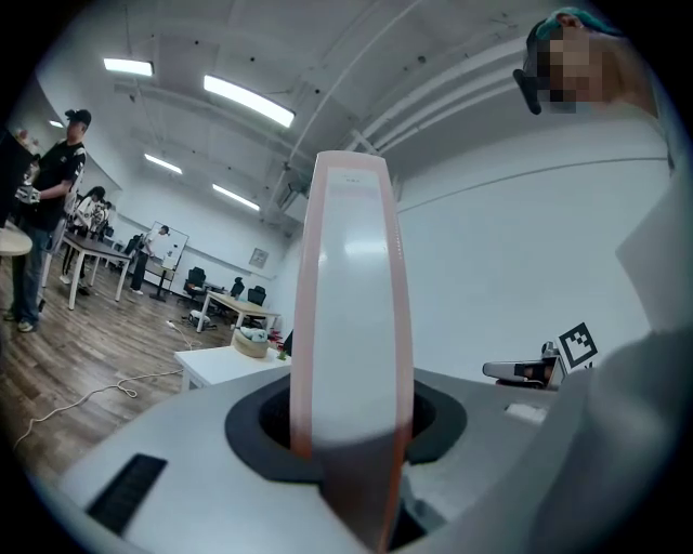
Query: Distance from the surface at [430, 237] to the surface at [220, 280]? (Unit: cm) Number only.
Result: 583
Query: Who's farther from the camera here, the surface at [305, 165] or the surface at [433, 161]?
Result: surface at [305, 165]
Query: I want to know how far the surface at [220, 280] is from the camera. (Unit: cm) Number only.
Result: 455
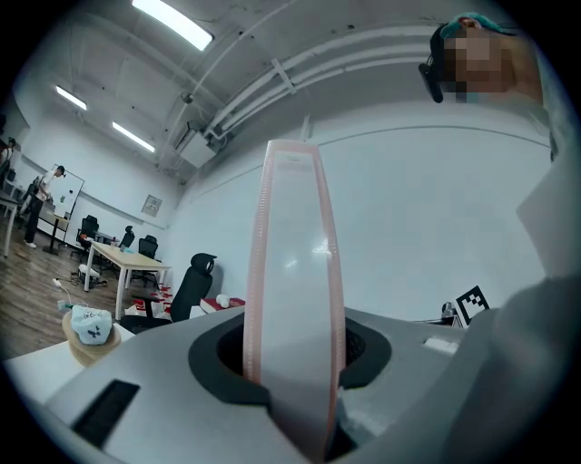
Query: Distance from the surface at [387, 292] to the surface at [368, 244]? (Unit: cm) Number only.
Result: 23
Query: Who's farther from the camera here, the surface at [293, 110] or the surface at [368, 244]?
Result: surface at [293, 110]
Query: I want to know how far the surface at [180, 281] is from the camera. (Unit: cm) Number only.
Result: 166
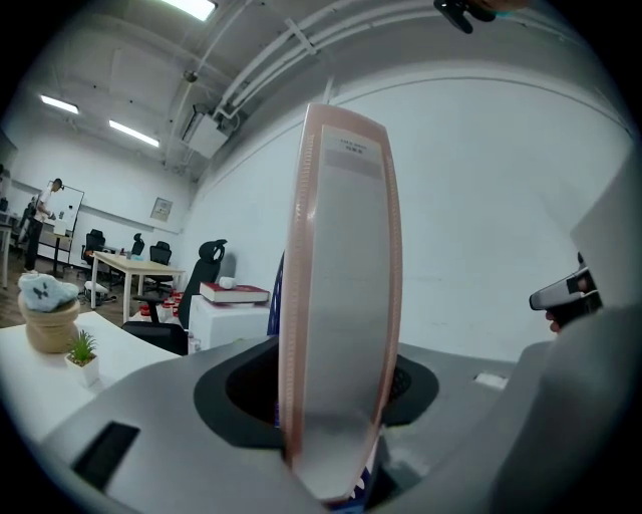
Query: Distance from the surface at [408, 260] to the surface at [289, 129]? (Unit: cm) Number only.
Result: 140
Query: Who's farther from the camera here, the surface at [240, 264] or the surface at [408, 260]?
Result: surface at [240, 264]
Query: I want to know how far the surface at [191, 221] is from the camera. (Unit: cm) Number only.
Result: 285
